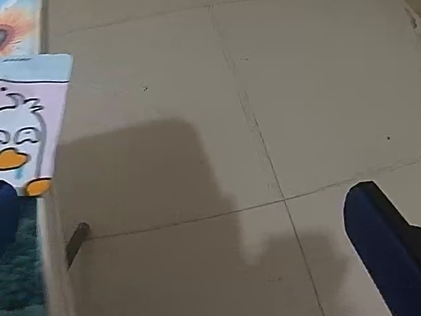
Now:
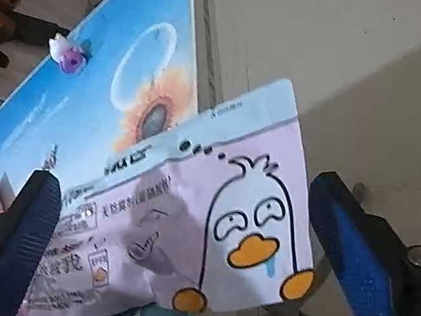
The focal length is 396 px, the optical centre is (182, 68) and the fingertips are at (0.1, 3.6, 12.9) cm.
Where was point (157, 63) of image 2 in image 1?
[0, 4]
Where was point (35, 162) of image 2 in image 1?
out of view
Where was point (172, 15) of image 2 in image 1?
out of view
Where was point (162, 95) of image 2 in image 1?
[3, 24]
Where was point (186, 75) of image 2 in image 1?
[30, 14]
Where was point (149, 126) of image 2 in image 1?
out of view
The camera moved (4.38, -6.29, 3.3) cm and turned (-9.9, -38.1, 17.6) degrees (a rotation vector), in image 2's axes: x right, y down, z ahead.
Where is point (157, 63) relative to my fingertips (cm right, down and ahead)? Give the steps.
Same point in image 1: (0, 4)
Lens distortion: noticeable, but triangulation still works here
Without the rotation = (0, 4) rotated by (9.9, 38.1, -17.6) degrees = (251, -46)
Parallax in y = -46 - 63 = -109 px
Pixels from centre = -46 - 68 = -114 px
Depth = (focal length · move down - pixels from centre · move ahead) / parallax = (396 · (-6.29) - (-114) · 3.3) / (-109) = (-2490.84 - (-376.2)) / (-109) = -2114.64 / (-109) = 19.4 cm
Right of the camera = (x - centre x) · depth / focal length = (157 - 182) · 19.4 / 396 = -1.2 cm
Down from the camera = (y - centre y) · depth / focal length = (63 - 68) · 19.4 / 396 = -0.2 cm
Offset = (right, down, depth) - fingertips = (-1.2, -0.2, 19.4) - (0.1, 3.6, 12.9) = (-1.3, -3.8, 6.5) cm
Is that point where the fingertips would close? no
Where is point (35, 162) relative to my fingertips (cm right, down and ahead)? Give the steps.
Same point in image 1: out of view, so can't triangulate
Depth by eye ≈ 24.5 cm
Right of the camera ≈ -9.8 cm
Down from the camera ≈ 6.2 cm
Offset = (right, down, depth) - fingertips = (-9.8, 6.2, 24.5) - (0.1, 3.6, 12.9) = (-9.9, 2.6, 11.6) cm
Is that point where the fingertips would close? no
